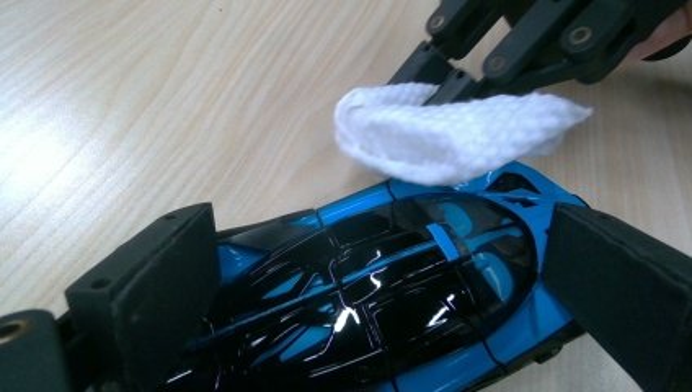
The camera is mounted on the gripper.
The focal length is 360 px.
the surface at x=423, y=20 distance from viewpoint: 21.7 cm
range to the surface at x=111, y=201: 13.8 cm
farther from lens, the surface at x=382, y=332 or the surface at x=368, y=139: The surface at x=368, y=139
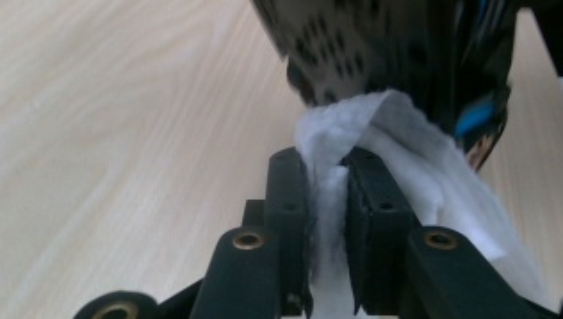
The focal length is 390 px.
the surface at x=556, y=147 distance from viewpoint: 22.3 cm
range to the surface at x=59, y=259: 13.2 cm
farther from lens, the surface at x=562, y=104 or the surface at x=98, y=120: The surface at x=562, y=104
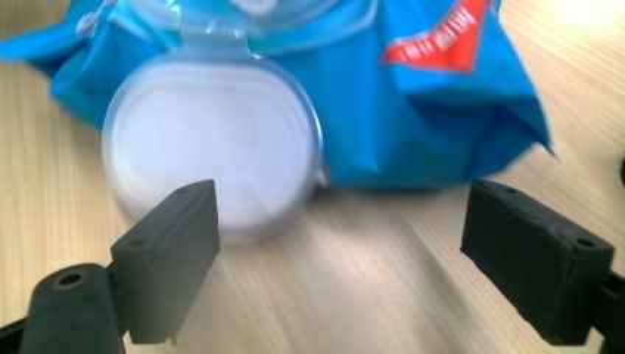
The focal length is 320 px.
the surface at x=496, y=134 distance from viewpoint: 11.0 cm
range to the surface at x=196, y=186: 8.4 cm
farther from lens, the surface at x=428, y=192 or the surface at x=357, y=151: The surface at x=428, y=192
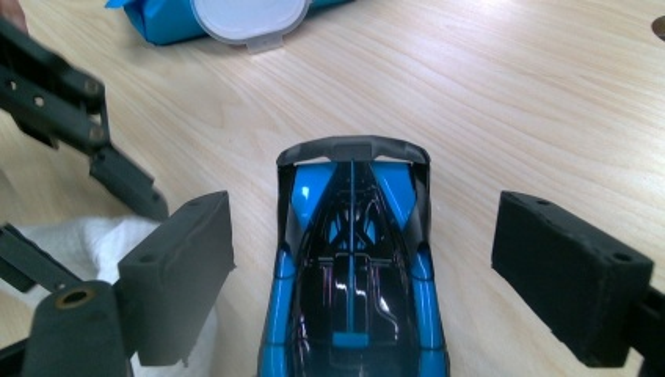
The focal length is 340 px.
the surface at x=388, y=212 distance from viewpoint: 13.6 cm
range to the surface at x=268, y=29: 25.4 cm
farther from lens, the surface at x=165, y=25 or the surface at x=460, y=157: The surface at x=165, y=25
